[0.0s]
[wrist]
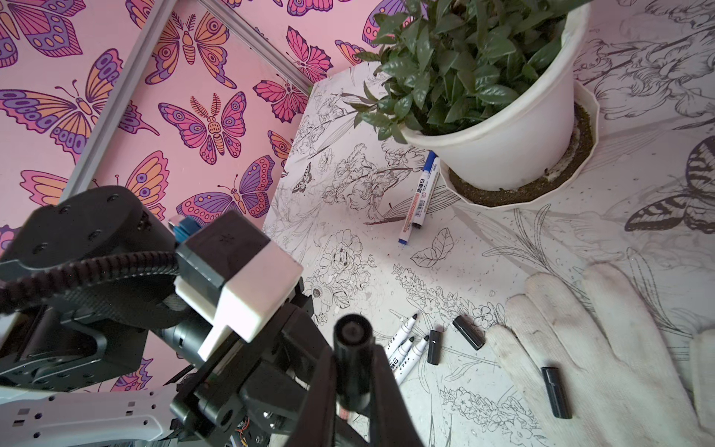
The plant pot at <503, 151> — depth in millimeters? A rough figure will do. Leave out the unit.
231
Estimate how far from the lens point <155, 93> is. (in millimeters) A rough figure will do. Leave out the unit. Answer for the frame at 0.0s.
578
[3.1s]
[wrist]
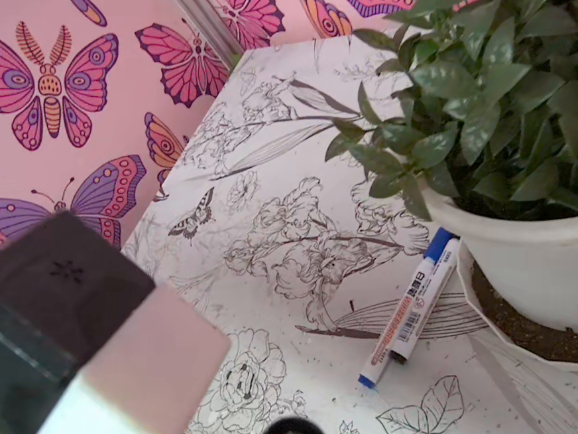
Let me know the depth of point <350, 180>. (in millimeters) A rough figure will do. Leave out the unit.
483
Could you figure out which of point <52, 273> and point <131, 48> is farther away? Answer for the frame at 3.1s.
point <131, 48>
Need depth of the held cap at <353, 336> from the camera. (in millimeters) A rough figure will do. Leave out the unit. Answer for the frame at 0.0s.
77
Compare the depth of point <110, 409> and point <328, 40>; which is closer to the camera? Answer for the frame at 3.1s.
point <110, 409>
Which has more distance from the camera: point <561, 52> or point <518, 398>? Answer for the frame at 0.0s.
point <518, 398>
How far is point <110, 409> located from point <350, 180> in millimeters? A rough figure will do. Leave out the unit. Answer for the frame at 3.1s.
428
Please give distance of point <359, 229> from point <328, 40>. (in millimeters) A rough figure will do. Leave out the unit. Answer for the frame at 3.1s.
331
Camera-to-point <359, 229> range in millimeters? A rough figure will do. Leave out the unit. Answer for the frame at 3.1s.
439
